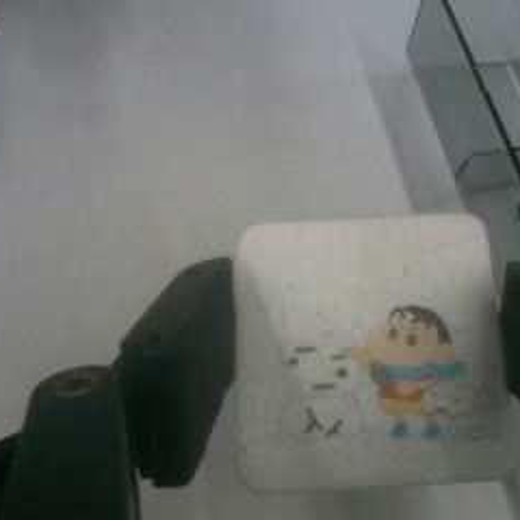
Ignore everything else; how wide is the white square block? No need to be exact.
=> 0.05 m
